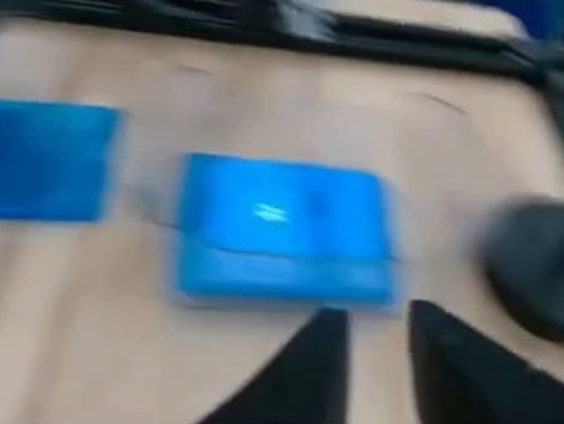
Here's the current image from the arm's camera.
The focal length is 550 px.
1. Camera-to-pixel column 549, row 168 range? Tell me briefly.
Estimated at 58.7 cm.
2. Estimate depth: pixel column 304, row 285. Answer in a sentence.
That's 41.9 cm.
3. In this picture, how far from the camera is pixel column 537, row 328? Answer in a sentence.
It's 43.5 cm away.
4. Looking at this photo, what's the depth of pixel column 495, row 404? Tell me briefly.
6.4 cm or so.
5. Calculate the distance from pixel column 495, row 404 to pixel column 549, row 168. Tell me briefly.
About 59.3 cm, straight-line.
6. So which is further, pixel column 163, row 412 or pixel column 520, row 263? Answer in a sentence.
I think pixel column 520, row 263.
